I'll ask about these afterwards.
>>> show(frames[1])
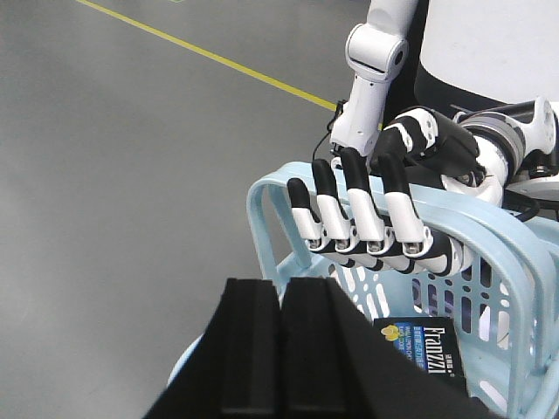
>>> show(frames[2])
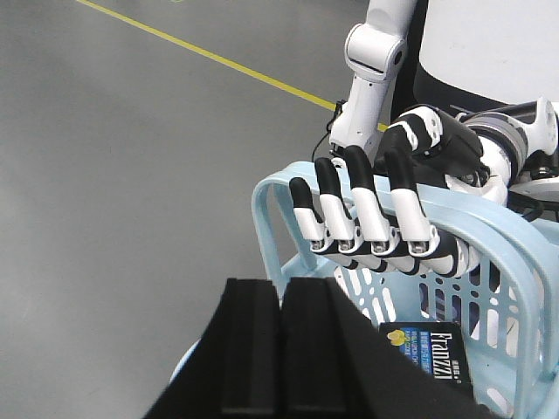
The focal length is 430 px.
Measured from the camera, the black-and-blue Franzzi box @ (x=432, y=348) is 43cm away.
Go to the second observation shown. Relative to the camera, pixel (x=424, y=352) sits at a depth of 43cm.
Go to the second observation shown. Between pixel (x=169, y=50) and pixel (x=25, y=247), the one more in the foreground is pixel (x=25, y=247).
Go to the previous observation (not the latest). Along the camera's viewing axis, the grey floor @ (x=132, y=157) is 192cm out.
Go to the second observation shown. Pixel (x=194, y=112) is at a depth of 221cm.
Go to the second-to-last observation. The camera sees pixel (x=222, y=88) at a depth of 239cm.
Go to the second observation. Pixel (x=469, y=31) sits 55cm from the camera.
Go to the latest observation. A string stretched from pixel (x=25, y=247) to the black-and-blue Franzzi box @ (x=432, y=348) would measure 150cm.
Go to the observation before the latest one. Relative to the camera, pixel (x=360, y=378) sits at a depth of 7cm.
